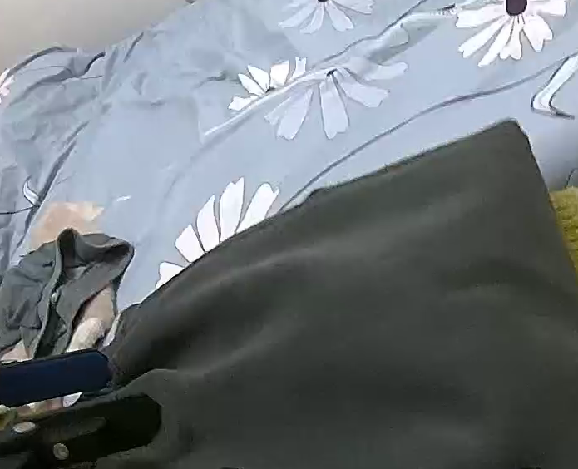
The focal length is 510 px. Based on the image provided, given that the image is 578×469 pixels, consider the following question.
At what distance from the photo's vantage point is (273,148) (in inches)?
21.44

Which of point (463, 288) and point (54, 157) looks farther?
point (54, 157)

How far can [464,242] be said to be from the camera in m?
0.13

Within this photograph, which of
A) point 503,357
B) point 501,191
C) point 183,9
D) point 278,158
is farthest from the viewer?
point 183,9

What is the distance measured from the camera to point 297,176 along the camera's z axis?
0.49 meters

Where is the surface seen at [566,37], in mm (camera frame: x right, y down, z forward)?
(217, -177, 358)

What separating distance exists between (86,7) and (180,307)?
1.77m

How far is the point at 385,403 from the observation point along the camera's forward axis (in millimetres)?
116

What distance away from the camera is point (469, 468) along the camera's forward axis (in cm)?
9.6

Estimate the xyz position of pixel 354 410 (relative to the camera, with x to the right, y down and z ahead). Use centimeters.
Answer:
(1.6, 4.3, 11.8)

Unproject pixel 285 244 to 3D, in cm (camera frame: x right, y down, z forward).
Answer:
(-0.1, 0.3, 15.2)

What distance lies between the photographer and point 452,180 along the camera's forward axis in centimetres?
14.1

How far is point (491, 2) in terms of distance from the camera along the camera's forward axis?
0.48 metres

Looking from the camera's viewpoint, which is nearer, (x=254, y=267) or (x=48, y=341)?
(x=254, y=267)

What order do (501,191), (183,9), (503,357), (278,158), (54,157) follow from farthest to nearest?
1. (183,9)
2. (54,157)
3. (278,158)
4. (501,191)
5. (503,357)

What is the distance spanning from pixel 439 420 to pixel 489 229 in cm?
5.2

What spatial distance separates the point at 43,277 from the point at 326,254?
609 mm

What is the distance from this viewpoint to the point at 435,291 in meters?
0.12

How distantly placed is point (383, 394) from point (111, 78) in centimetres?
135.8

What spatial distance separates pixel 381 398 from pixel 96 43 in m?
1.87

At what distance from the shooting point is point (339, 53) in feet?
2.06

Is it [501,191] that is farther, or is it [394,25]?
[394,25]

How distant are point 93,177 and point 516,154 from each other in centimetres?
90.4
